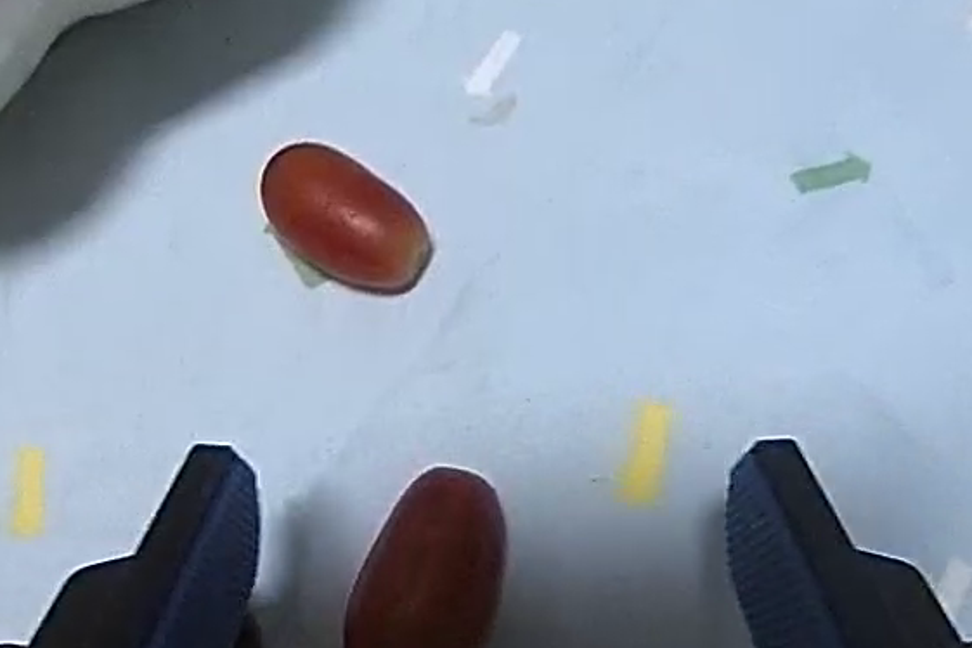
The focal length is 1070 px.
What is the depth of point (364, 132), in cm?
18.5
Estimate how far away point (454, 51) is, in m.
0.19
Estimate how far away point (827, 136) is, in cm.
17.6
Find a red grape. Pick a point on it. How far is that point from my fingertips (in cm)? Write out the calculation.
Where the fingertips would meet: at (500, 479), depth ≈ 12.9 cm
Red grape: at (423, 583), depth ≈ 13.0 cm
Forward = object depth − fingertip depth = 13.0 − 12.9 = 0.1 cm
Right of the fingertips ≈ -1.0 cm
Down from the fingertips ≈ 1.4 cm
Straight-line distance = √(forward² + right² + down²) = √(0.1² + (-1.0)² + 1.4²) = 1.7 cm
